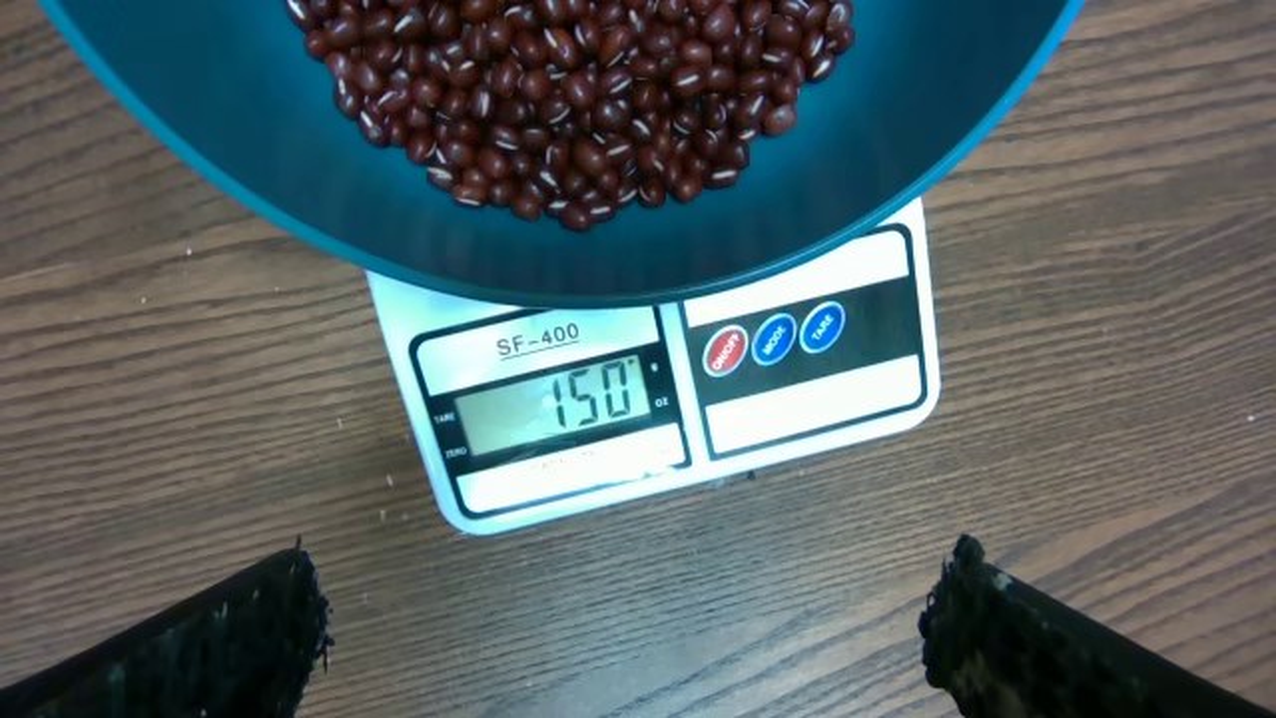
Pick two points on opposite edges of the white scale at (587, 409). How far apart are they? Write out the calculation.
Real span ≈ 15.2 cm
Edge pixels: (408, 406), (936, 335)
Span in pixels = √((936 − 408)² + (406 − 335)²) = 533 px
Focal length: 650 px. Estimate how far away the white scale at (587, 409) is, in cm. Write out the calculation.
Depth = focal length × real span ÷ span in pixels = 650 × 15.2 ÷ 533 = 18.5 cm
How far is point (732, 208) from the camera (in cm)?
14.2
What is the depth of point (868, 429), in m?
0.19
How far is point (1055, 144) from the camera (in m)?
0.20
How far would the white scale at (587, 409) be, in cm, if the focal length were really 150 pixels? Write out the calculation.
Depth = focal length × real span ÷ span in pixels = 150 × 15.2 ÷ 533 = 4.3 cm
